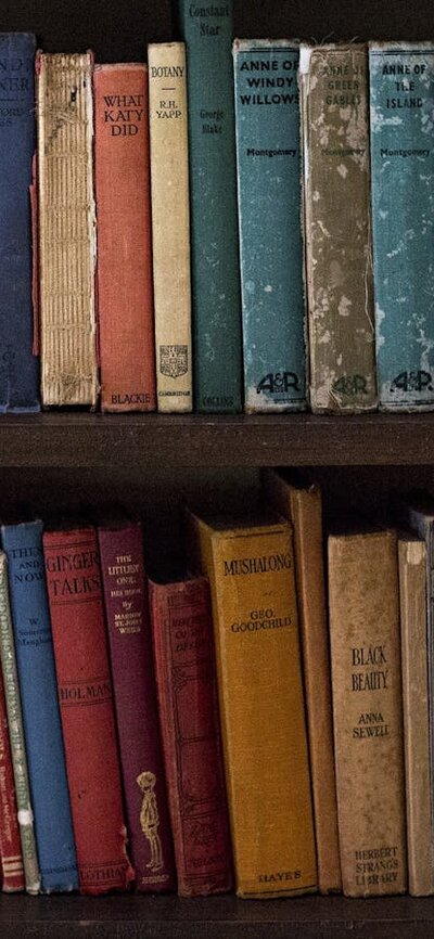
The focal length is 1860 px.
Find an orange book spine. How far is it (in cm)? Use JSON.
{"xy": [123, 240], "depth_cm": 94.3}
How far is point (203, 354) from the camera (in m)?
0.950
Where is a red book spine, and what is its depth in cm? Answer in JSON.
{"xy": [86, 709], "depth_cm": 97.6}
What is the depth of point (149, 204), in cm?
94.4
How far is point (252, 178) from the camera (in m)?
0.931
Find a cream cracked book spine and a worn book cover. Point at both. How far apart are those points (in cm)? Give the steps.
Cream cracked book spine: at (65, 228), depth ≈ 94.3 cm
Worn book cover: at (314, 657), depth ≈ 96.3 cm
Gap across the image ≈ 25.4 cm
Depth gap = 96.3 - 94.3 = 2.0 cm
Straight-line distance = √(gap across the image² + depth gap²) = √(25.4² + 2.0²) = 25.5 cm
